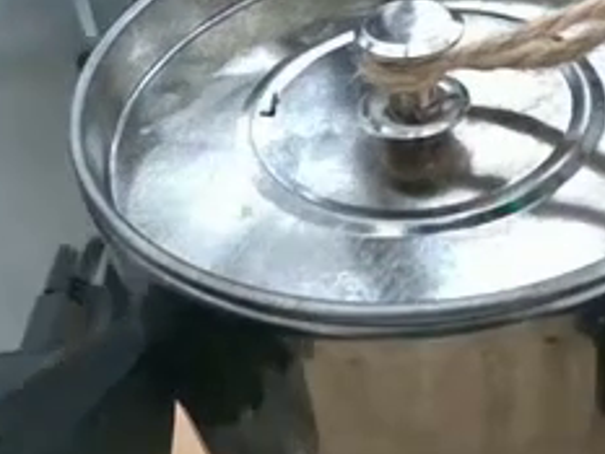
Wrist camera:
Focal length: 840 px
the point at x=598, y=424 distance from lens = 0.078 m
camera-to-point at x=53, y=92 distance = 1.707 m
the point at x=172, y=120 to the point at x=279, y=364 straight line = 0.035 m
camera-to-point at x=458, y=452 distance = 0.078 m
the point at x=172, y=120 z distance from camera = 0.097 m
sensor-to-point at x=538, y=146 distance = 0.082 m
